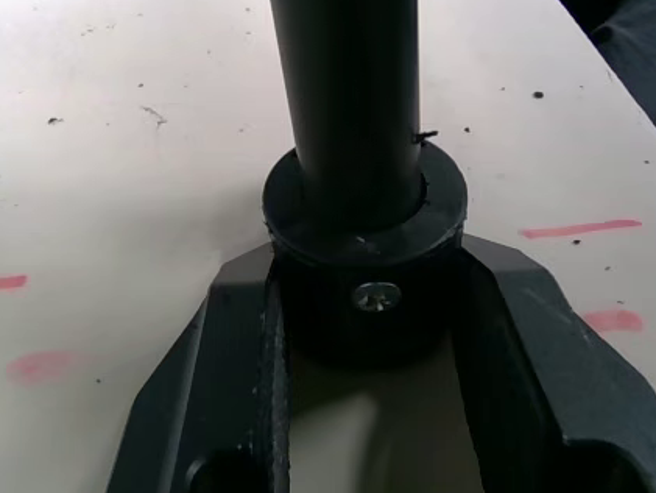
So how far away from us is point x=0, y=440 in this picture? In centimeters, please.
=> 8.8
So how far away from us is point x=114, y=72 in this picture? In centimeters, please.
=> 14.2
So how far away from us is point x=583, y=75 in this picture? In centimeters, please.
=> 14.6
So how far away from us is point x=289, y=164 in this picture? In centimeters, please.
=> 9.2
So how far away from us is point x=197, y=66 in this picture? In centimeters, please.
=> 14.4
